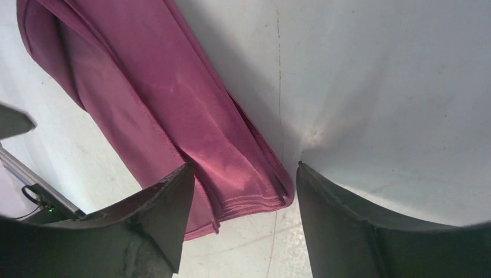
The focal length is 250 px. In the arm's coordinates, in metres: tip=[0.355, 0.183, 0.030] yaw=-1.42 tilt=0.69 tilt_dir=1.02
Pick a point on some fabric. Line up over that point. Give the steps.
Fabric: pixel (116, 48)
Where the gripper would land: (253, 159)
Error right in the picture ≈ -0.122 m
Error up in the picture ≈ 0.059 m
Picture right, in the arm's axes = (cos(yaw), sin(yaw)) = (cos(-1.42), sin(-1.42)) = (0.150, -0.989)
Picture up, in the arm's axes = (-sin(yaw), cos(yaw)) = (0.989, 0.150)
Move = error right × picture right + error up × picture up = -0.122 × (0.150, -0.989) + 0.059 × (0.989, 0.150) = (0.040, 0.130) m
New position = tip + move = (0.355, 0.183) + (0.040, 0.130) = (0.395, 0.313) m
Length of the move = √(0.040² + 0.130²) = 0.136 m
Lined up before the move (within 0.02 m)? 0.136 ≥ 0.02, so no
